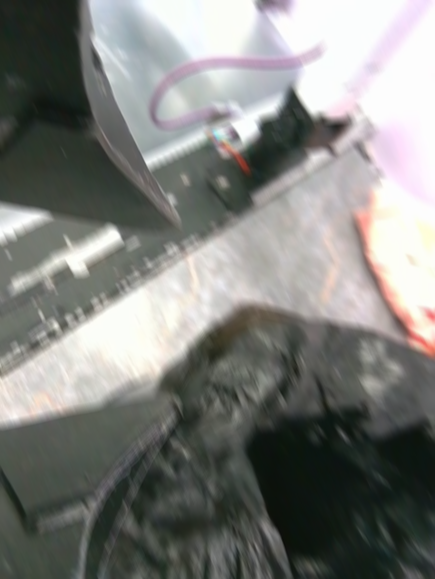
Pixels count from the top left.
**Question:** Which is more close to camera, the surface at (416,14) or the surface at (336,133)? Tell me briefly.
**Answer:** Looks like the surface at (416,14).

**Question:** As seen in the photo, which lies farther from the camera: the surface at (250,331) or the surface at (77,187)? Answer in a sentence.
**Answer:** The farther one is the surface at (250,331).

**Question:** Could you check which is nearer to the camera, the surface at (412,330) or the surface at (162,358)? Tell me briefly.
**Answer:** Going with the surface at (162,358).

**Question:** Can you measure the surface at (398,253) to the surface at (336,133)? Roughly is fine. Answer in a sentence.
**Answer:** The distance is about 222mm.

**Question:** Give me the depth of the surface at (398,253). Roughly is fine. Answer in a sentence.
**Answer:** I'd say 615mm.

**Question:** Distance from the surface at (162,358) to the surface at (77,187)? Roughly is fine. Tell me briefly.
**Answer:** About 361mm apart.

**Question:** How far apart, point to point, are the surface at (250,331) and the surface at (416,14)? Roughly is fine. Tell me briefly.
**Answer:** Best guess: 364mm.

